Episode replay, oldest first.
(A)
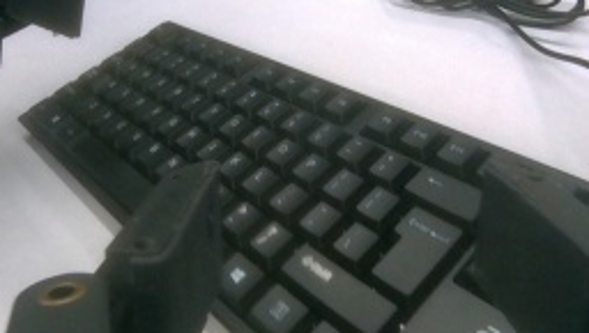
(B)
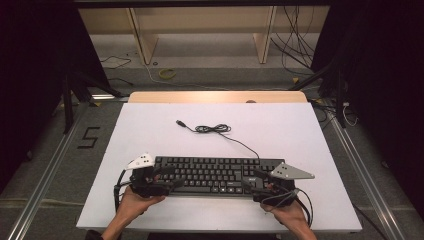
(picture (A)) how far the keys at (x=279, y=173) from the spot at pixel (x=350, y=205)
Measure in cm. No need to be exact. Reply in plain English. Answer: Estimated: 4 centimeters.
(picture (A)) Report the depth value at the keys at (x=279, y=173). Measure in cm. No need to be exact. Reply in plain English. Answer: 23 centimeters, roughly.
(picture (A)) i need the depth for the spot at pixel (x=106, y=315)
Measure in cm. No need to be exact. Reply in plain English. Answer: I'd say 6 centimeters.
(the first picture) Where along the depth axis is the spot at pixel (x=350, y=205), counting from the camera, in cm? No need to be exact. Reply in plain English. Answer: I'd estimate 20 centimeters.
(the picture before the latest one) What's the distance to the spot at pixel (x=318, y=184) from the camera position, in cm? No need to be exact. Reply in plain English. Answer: I'd say 22 centimeters.
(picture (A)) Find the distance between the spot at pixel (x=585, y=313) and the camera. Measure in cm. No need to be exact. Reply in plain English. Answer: About 7 centimeters.
